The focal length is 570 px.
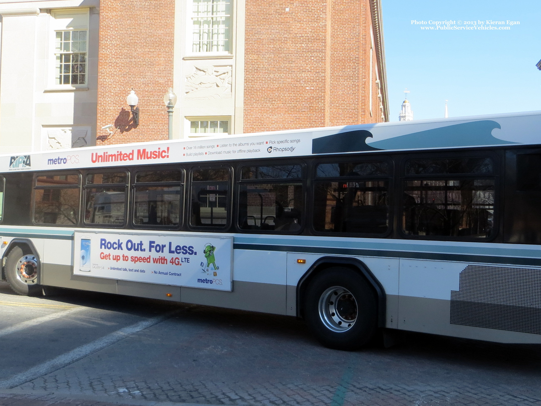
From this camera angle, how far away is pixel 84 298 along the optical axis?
36.7 feet

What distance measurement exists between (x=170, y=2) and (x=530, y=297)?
17.4 metres

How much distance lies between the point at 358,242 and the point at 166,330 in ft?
10.4

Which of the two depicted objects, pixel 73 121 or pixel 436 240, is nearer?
pixel 436 240

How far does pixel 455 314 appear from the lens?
627cm

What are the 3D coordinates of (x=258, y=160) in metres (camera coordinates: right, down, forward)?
(-0.16, -0.59, 7.93)

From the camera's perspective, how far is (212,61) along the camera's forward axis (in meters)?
19.8

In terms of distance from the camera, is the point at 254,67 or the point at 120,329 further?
the point at 254,67

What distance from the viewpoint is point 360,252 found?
6944 millimetres

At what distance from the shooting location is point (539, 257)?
5.80 m

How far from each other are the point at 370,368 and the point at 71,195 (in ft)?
20.9

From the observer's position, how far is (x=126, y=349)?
7066mm

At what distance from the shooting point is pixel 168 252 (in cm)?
882

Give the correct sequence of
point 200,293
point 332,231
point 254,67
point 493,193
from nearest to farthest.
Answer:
1. point 493,193
2. point 332,231
3. point 200,293
4. point 254,67

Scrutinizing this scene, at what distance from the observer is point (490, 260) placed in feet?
19.9

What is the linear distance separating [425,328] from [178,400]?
2952 mm

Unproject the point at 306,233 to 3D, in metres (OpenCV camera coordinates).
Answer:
(0.47, 0.40, 7.42)

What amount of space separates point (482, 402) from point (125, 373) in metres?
3.54

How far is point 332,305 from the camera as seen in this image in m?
7.25

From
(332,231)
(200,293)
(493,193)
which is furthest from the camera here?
(200,293)

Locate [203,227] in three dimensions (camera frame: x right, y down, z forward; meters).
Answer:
(-0.99, 0.37, 8.47)

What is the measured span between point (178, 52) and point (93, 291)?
39.0 feet

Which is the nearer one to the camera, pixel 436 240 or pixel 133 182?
pixel 436 240
